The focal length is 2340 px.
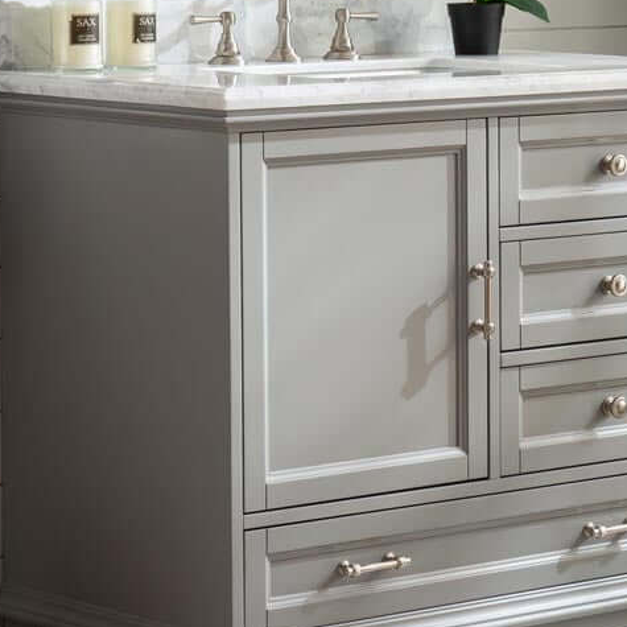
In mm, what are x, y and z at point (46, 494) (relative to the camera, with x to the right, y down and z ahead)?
(-380, 258, 3388)

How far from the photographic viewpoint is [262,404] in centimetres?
306

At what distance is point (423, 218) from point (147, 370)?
42cm

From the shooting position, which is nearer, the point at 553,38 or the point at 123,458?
the point at 123,458

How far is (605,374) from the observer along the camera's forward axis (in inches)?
132

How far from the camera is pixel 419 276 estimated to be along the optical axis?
317 cm

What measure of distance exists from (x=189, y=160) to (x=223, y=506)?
17.7 inches

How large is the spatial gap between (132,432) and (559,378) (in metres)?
0.60

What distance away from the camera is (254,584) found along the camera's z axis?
3071mm

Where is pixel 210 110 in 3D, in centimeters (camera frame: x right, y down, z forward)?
(-13, -26, 297)

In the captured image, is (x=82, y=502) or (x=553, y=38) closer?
(x=82, y=502)

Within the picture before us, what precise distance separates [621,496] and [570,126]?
0.55 m

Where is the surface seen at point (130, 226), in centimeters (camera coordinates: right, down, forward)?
(-25, -12, 318)

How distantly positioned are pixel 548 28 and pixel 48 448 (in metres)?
1.18

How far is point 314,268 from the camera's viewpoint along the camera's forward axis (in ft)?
10.1

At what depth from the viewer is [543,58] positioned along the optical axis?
142 inches

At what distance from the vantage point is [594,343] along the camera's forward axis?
10.9 feet

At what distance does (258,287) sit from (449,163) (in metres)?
0.34

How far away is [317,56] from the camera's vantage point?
3.66 m

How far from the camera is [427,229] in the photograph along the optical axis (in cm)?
317

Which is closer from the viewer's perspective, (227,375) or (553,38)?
(227,375)
